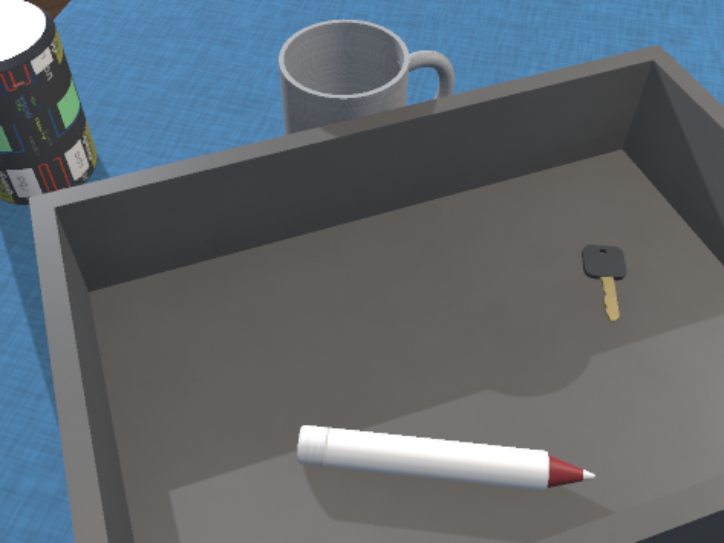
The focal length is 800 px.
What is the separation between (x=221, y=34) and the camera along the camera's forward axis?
630mm

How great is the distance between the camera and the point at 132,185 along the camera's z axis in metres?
0.42

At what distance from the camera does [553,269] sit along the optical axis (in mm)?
477

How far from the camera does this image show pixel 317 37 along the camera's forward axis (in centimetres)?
49.2

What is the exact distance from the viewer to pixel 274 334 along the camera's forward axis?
1.462 feet

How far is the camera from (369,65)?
50.9 cm

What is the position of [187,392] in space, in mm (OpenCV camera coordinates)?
(-93, 64, 422)

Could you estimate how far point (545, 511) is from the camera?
15.15 inches

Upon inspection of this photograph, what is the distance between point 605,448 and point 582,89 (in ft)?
0.70

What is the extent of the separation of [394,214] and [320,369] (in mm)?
121

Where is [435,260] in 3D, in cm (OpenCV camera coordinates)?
(4.3, -0.6, 48.1)

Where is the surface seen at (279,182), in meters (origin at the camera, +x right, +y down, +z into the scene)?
(-0.047, -0.050, 0.452)

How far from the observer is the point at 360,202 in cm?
48.9

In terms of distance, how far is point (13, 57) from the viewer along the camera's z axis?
430 mm
